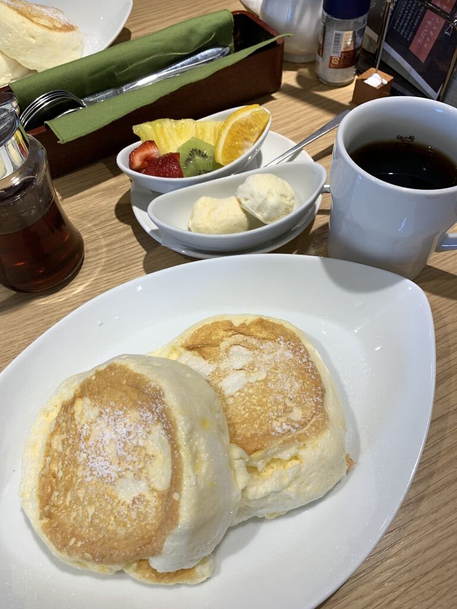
Before I do anything, I need to know how wide the pancake on background plate seen at 131,472 is.
Roughly 112 millimeters

What would a ruler say the second pancake on plate seen at 269,407 is, lengthwise?
Roughly 115 millimeters

how long the white oval bowl seen at 225,187 is?
Roughly 123 millimeters

I'd like the real length of the white saucer, please.
Roughly 140 millimeters

Say which is more distant from the camera: the second pancake on plate seen at 269,407 or the white saucer.
The white saucer

Please tell me the depth of the pancake on background plate seen at 131,472 as seen from the camera.
Roughly 314 millimeters

distance from the white oval bowl seen at 225,187 to the second pancake on plate seen at 269,407?
Roughly 182 millimeters

From the camera, how far is the white oval bowl seen at 225,187?
Roughly 442 millimeters

